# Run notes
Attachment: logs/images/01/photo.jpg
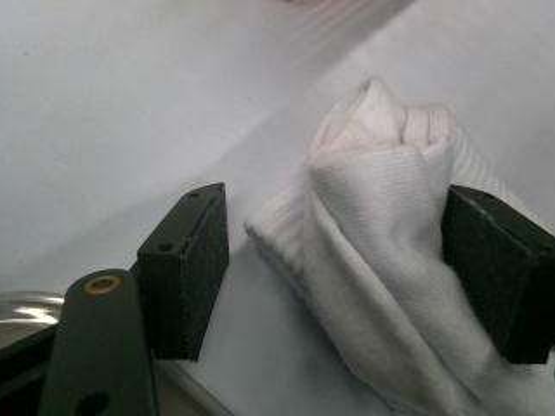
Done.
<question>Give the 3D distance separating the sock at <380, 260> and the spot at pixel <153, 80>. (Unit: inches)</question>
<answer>3.6 inches</answer>
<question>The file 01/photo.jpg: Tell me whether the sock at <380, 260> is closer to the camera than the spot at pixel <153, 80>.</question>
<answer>yes</answer>
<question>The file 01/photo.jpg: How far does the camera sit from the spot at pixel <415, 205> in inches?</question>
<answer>3.0 inches</answer>
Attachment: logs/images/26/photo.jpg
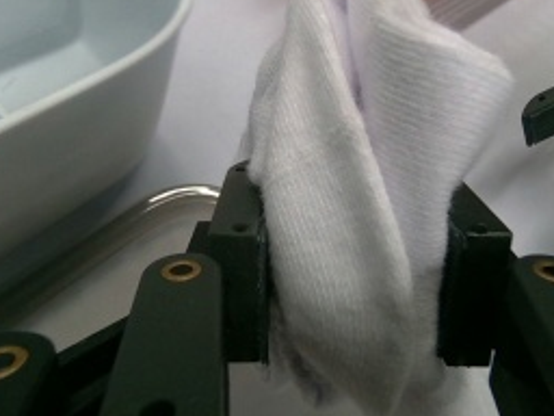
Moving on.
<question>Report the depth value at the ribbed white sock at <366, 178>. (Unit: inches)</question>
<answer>3.0 inches</answer>
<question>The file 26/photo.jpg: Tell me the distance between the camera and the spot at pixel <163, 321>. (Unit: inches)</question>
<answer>2.4 inches</answer>
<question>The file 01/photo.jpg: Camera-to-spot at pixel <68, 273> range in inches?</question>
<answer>3.7 inches</answer>
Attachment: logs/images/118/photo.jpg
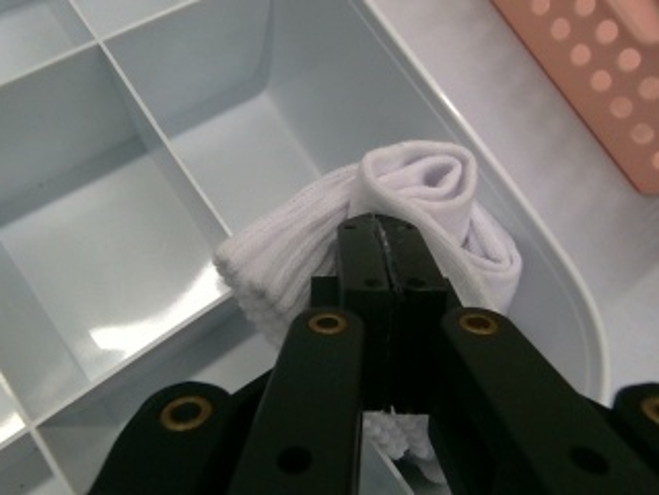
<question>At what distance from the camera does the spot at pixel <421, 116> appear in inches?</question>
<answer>4.8 inches</answer>
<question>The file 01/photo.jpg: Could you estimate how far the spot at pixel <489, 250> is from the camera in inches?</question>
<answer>2.8 inches</answer>
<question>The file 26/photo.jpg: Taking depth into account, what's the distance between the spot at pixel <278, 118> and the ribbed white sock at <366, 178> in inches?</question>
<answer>0.8 inches</answer>
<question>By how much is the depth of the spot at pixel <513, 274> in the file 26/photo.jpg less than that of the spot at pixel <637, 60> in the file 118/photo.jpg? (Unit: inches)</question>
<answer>4.4 inches</answer>
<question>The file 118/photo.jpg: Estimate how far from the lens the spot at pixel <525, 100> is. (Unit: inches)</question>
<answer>8.6 inches</answer>
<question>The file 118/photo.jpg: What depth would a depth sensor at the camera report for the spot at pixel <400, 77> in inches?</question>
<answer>4.7 inches</answer>
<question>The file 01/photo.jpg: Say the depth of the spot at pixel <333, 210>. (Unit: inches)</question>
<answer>3.0 inches</answer>
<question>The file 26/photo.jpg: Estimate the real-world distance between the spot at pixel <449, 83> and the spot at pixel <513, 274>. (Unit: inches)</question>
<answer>1.2 inches</answer>
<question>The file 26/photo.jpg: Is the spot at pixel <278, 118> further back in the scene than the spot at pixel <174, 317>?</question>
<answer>yes</answer>
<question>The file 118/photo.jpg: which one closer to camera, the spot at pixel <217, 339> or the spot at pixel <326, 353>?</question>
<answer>the spot at pixel <326, 353></answer>
